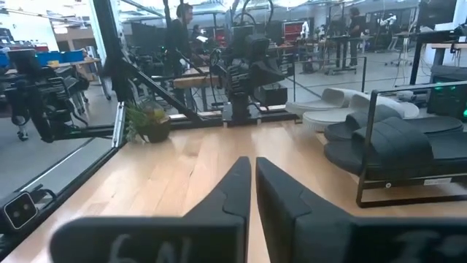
How far to the left or right of where the gripper is pointing is the strap @ <401, 146>?
[A] 8.8 in left [B] 8.8 in right
B
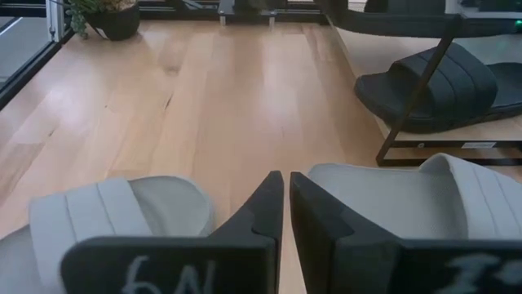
How far to the left or right of where the gripper is pointing is the pale grey slide @ <446, 200>?
[A] 6.5 in right [B] 6.5 in left
A
